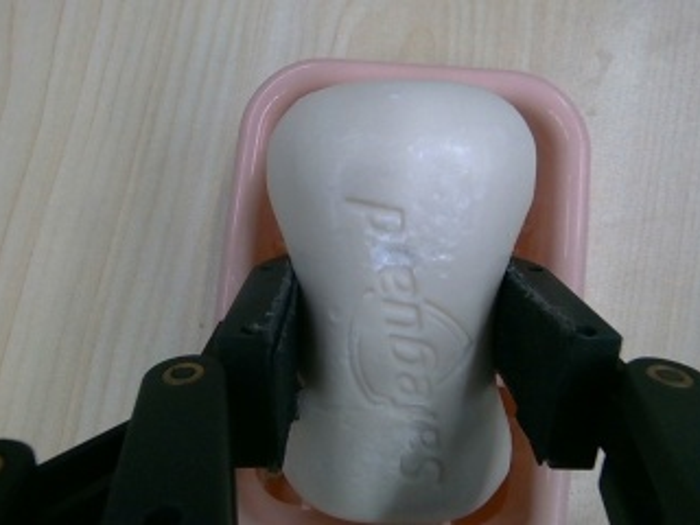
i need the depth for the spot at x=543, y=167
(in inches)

4.3 in from the camera.

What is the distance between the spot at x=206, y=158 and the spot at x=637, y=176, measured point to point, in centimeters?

Estimated: 13.2 cm.

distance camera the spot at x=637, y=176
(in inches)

5.5 in.

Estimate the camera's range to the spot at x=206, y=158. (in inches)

That's 5.9 in.

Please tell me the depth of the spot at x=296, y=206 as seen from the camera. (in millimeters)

Around 82 mm.

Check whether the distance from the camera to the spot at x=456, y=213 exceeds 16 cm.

No

